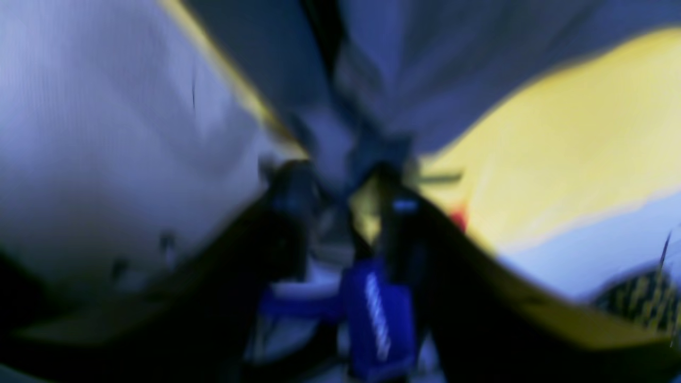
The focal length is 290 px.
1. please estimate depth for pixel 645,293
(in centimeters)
35.6
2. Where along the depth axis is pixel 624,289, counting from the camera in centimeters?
35.9
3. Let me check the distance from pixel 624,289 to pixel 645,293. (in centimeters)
2.4
